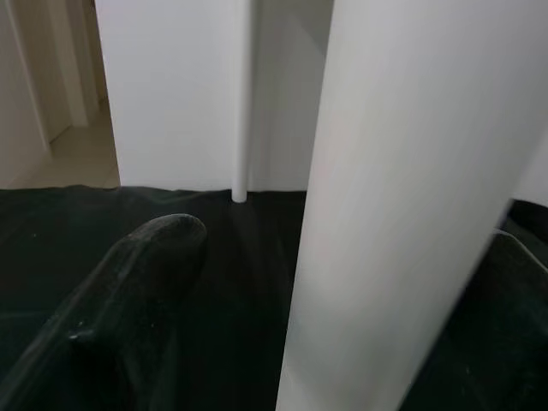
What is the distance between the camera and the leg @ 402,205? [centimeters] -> 5.9 cm
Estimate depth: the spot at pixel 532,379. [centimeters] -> 5.9 cm
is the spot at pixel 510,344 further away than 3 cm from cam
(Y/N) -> Y
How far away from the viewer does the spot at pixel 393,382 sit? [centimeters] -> 8.1 cm
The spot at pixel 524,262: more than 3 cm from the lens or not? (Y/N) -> Y
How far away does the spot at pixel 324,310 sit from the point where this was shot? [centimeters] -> 7.4 cm
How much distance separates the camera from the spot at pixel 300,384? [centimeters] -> 9.0 cm
